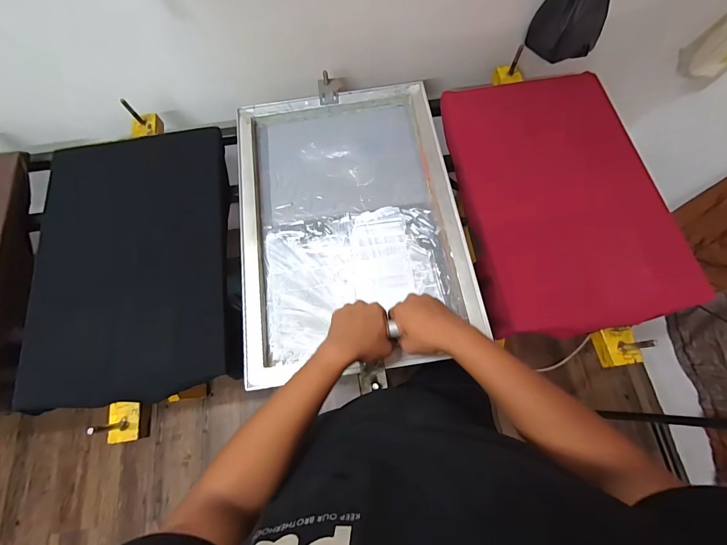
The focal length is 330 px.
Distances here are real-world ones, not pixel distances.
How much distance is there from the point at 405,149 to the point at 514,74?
15.80 inches

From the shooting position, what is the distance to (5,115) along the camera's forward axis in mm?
985

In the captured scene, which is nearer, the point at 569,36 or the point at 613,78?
the point at 569,36

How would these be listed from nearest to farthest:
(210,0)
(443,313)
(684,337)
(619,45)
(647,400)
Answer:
(443,313)
(210,0)
(619,45)
(684,337)
(647,400)

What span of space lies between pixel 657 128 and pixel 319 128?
133.3 cm

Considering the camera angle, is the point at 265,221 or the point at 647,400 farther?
the point at 647,400

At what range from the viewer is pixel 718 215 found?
1023 mm

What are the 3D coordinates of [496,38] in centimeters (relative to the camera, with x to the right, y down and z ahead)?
(36.7, -64.6, 90.1)

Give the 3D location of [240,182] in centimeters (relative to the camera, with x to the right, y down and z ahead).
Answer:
(-27.8, -20.5, 73.9)

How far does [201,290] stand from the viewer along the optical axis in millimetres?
649

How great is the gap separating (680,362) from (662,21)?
1.16m

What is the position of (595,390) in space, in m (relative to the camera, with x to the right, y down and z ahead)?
(1.007, 0.510, 1.415)

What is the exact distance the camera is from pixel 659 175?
49.50 inches

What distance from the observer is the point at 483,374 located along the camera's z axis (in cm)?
42.6

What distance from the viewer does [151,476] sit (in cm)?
135.7

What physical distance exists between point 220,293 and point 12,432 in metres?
1.53

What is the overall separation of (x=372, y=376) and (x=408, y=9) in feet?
3.16

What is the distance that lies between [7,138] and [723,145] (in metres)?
2.27

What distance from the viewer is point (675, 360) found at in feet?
4.11

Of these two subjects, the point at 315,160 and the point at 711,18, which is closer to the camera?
the point at 315,160

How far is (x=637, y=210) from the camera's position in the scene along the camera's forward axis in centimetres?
68.3

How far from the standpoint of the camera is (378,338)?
19.19 inches

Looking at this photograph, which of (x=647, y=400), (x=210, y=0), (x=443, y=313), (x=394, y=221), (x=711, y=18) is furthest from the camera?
(x=647, y=400)
